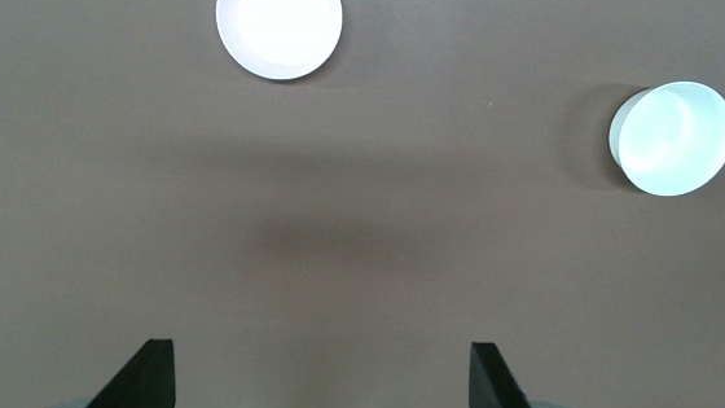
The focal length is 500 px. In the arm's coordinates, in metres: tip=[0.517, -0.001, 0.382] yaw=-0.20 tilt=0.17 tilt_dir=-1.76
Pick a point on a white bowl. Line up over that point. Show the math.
White bowl: at (278, 1)
Spot straight below the gripper: (345, 127)
Offset right in the image ~ -0.064 m
Offset up in the image ~ 0.130 m
Image right, in the arm's axes = (cos(yaw), sin(yaw)) = (cos(-0.20), sin(-0.20)) = (0.980, -0.199)
Image up, in the arm's axes = (-sin(yaw), cos(yaw)) = (0.199, 0.980)
Move = offset right * image right + offset up * image up = -0.064 * (0.980, -0.199) + 0.130 * (0.199, 0.980) = (-0.037, 0.140) m
Target = tip + move = (0.517, -0.001) + (-0.037, 0.140) = (0.480, 0.139) m
Length of the move = sqrt((-0.037)**2 + 0.140**2) = 0.145 m
Lined up already (within 0.02 m)? 0.145 >= 0.02, so no
